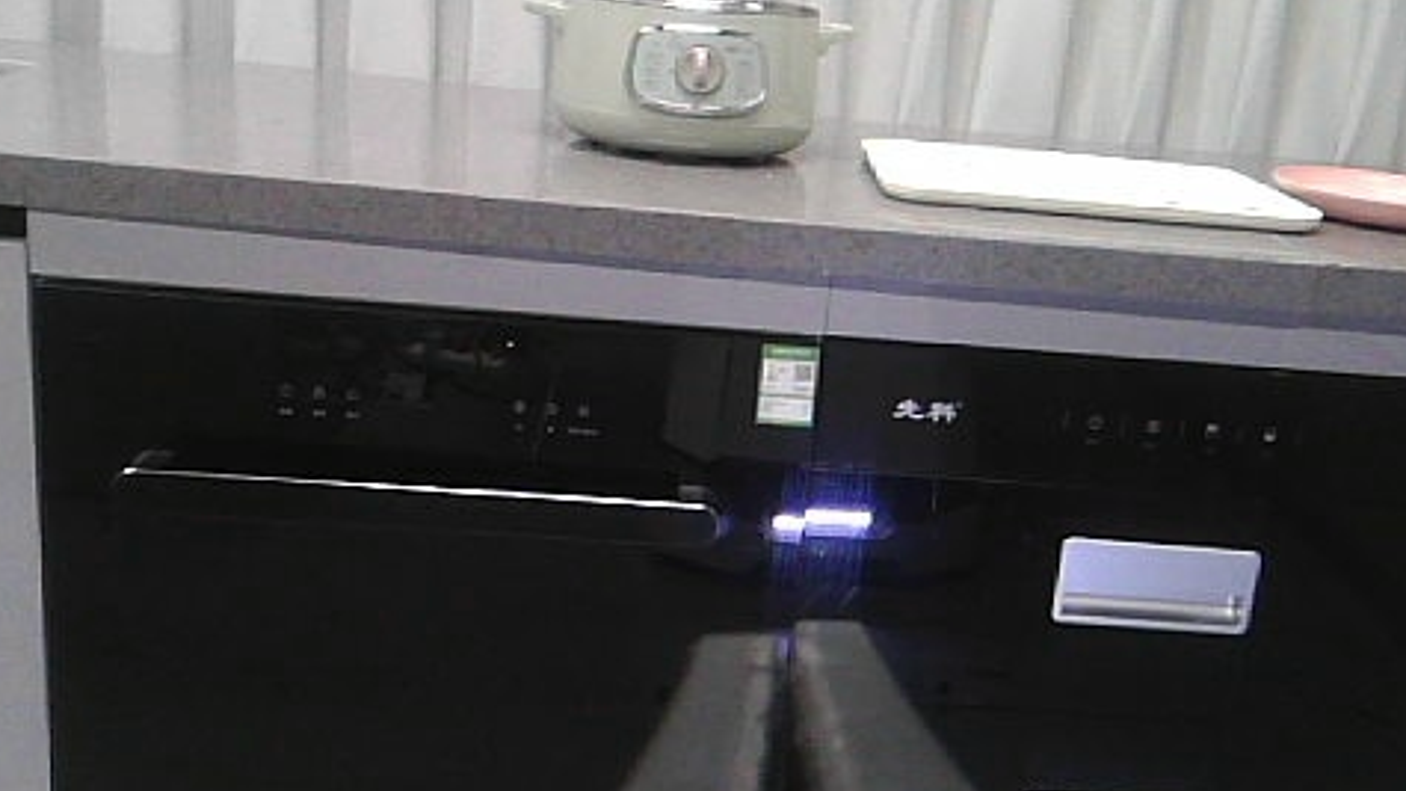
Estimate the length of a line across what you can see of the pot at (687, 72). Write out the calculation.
True size ≈ 23.1 cm
Endpoints: (551, 65), (814, 80)
Size in the image = √((814 - 551)² + (80 - 65)²) = 263 px
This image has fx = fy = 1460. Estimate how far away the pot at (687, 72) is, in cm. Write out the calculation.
Distance from the camera = focal length · true size / size in the image = 1460 · 23.1 / 263 = 128.2 cm
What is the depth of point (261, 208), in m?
1.060
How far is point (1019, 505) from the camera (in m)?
1.112
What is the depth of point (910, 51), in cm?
167.0
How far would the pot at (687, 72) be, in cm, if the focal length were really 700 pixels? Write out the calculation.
Distance from the camera = focal length · true size / size in the image = 700 · 23.1 / 263 = 61.5 cm
